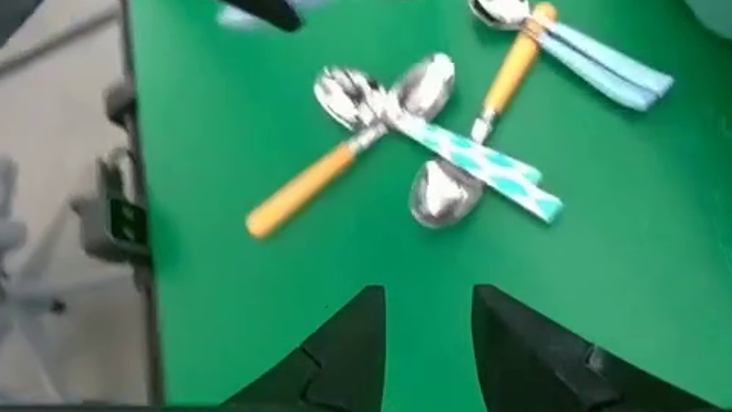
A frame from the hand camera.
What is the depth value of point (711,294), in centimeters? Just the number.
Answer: 26.8
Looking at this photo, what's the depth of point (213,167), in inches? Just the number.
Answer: 16.4
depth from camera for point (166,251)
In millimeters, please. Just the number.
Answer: 401
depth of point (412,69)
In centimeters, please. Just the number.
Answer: 36.4
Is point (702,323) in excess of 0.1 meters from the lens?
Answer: yes
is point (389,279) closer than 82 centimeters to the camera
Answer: yes
